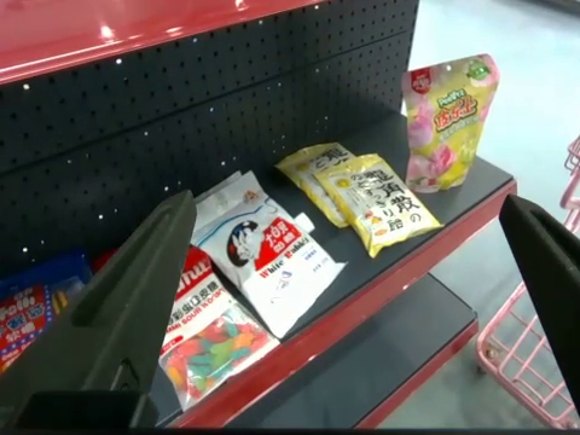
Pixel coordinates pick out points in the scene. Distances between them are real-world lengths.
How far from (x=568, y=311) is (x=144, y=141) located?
21.81 inches

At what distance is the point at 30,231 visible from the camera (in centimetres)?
53.6

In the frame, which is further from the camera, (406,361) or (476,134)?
(406,361)

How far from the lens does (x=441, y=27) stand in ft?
8.711

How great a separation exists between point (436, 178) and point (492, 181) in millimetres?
114

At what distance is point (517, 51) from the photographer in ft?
7.698

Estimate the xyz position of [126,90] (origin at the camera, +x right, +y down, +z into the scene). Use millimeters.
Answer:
(-202, -158, 509)

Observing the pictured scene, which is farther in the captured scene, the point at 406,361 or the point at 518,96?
the point at 518,96

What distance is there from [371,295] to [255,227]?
18.9cm

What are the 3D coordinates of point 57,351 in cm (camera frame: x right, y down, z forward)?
(-4.3, 2.5, 7.5)

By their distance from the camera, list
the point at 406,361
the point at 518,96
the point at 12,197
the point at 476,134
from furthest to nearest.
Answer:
the point at 518,96 → the point at 406,361 → the point at 476,134 → the point at 12,197

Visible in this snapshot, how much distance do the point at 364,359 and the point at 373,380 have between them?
47 millimetres

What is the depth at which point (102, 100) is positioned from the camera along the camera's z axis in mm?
501

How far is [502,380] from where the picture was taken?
0.800 meters

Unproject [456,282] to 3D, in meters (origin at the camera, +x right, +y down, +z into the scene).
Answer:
(0.477, 0.187, 1.089)

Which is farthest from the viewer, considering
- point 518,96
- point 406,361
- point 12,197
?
point 518,96

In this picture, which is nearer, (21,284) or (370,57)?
(21,284)

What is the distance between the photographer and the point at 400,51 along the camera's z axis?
29.36 inches

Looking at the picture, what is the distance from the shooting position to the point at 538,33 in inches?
98.85

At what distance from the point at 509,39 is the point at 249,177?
264.4 cm

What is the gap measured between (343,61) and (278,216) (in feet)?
1.028

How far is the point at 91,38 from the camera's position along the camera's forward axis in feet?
0.576

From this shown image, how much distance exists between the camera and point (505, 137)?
170.7 cm
